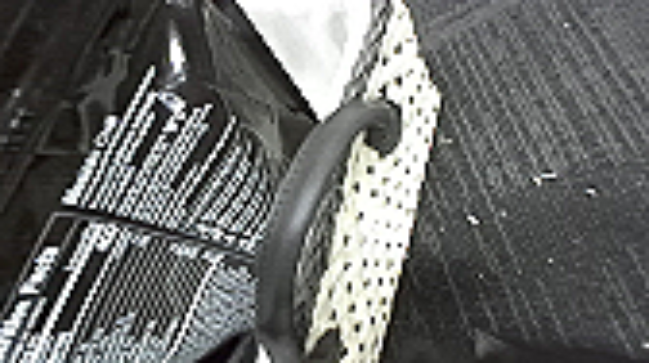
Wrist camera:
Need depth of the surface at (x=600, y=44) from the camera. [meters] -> Around 0.259 m
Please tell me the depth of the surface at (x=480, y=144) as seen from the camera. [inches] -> Around 11.3 in
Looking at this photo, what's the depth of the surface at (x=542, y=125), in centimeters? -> Around 26.7 cm
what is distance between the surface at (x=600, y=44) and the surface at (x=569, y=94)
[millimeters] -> Around 44 mm
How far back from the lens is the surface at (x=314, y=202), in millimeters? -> Around 112 mm
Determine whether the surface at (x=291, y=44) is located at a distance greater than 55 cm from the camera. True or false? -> False
